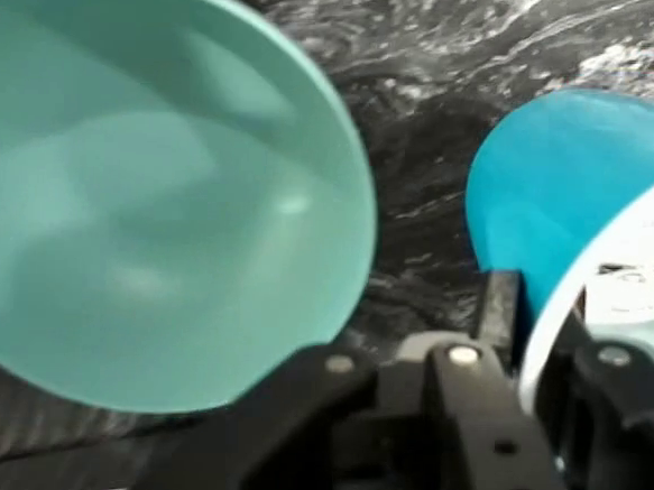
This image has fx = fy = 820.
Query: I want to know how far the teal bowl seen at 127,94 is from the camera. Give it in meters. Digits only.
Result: 0.324
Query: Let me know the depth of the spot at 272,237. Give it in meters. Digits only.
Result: 0.347
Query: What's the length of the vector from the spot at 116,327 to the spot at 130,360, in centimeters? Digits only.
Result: 1.8
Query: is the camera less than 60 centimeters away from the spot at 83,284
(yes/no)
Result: Yes.
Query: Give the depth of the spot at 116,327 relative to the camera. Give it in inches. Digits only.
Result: 13.7
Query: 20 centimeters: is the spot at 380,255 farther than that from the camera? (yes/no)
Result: Yes.
